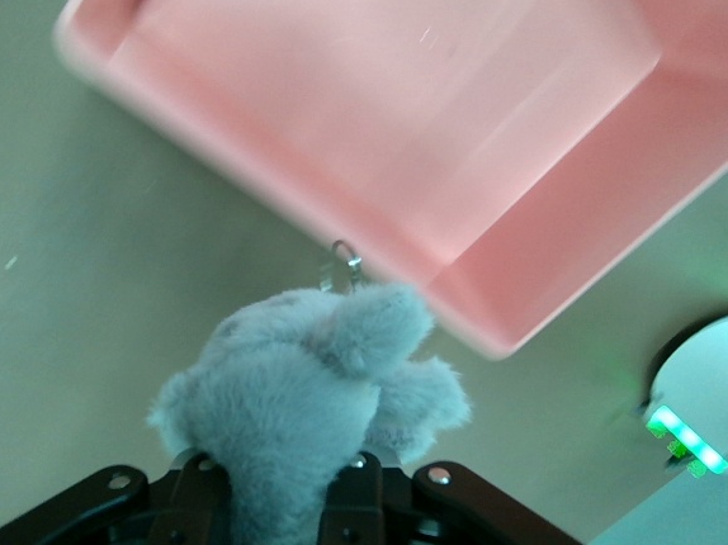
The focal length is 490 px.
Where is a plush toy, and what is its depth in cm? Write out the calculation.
Location: (303, 380)
Edges: (224, 467), (425, 306)
Size in the image = sqrt((425 - 224)^2 + (467 - 306)^2) = 258 px
Physical size ≈ 6.1 cm
Depth = focal length * physical size / size in the image = 490 * 6.1 / 258 = 11.6 cm
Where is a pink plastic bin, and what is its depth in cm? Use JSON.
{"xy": [490, 110], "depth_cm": 35.1}
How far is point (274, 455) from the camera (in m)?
0.110
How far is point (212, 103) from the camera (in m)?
0.278
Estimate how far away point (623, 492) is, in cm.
68.1
